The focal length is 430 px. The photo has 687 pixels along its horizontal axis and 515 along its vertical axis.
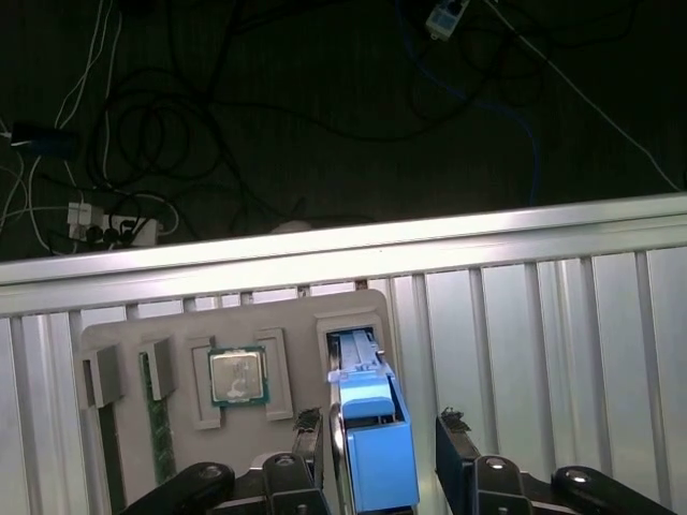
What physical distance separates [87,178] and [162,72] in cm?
34.0

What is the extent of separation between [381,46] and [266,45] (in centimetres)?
29.6

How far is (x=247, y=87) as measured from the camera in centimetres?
108.8

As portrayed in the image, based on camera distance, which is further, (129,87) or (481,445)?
(129,87)

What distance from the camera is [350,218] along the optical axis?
1103mm

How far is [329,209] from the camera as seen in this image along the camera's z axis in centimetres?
110.1

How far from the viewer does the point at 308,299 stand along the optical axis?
28.6 cm

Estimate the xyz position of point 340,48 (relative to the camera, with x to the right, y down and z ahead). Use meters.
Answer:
(-0.006, -0.551, 1.088)

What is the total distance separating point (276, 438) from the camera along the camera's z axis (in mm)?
283

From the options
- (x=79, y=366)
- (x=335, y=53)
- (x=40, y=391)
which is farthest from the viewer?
(x=335, y=53)

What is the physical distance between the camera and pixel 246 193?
1098 mm

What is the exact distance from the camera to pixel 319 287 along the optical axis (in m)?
0.291

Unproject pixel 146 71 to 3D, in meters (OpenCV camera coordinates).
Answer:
(-0.510, -0.496, 1.091)

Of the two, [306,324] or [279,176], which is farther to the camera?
[279,176]

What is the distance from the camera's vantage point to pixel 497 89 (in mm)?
1106

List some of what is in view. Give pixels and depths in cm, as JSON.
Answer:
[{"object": "disk", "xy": [373, 435], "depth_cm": 13.4}, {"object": "processor chip", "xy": [237, 376], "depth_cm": 27.1}, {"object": "green memory stick", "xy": [162, 430], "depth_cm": 27.1}, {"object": "grey holder", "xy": [130, 334], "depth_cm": 27.9}]

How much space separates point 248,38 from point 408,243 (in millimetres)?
1013

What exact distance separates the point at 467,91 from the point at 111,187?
37.94 inches
